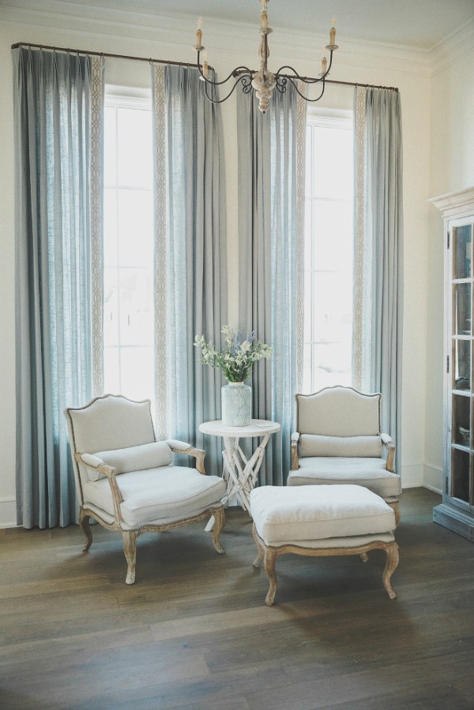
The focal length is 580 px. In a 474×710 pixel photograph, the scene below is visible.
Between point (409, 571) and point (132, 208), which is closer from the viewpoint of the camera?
point (409, 571)

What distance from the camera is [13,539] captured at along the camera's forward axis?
13.0ft

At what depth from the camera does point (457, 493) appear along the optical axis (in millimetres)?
4105

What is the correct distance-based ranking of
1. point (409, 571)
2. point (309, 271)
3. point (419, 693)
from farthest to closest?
1. point (309, 271)
2. point (409, 571)
3. point (419, 693)

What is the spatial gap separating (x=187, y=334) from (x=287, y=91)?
206 centimetres

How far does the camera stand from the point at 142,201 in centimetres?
446

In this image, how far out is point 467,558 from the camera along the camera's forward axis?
3.62 meters

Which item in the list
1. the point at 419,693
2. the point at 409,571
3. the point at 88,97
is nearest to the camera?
the point at 419,693

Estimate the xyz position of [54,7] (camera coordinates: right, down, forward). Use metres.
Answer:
(-1.26, -2.41, 4.03)

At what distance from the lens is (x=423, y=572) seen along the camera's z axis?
3412 mm

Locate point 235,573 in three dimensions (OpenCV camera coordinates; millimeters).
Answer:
(-12, 1278, 3412)

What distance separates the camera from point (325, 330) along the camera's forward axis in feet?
16.1

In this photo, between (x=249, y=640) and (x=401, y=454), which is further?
(x=401, y=454)

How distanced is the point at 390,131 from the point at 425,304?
1.49 metres

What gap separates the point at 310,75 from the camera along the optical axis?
4.69 metres

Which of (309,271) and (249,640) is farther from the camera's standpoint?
(309,271)

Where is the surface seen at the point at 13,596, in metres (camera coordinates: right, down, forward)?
(-1.21, 1.30, 3.14)

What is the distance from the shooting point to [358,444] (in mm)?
4316

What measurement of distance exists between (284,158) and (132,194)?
3.98 ft

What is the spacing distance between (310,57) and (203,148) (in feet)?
4.00

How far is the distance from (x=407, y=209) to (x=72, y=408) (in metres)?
3.23

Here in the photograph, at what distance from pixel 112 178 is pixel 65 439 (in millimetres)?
1974

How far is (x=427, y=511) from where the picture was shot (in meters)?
4.52
